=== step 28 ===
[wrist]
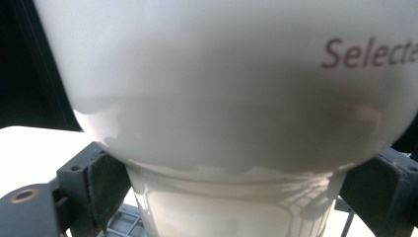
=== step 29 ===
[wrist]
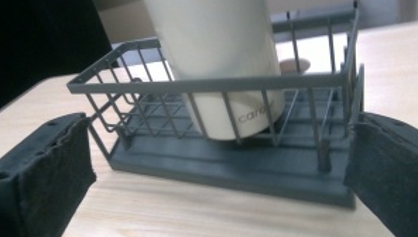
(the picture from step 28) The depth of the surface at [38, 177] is 35.6 cm.
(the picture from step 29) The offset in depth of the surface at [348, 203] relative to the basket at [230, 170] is -4.0 cm.
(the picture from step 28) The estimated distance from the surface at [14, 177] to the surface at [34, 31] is 101.3 cm.
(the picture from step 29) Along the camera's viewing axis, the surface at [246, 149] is 27.5 cm out.
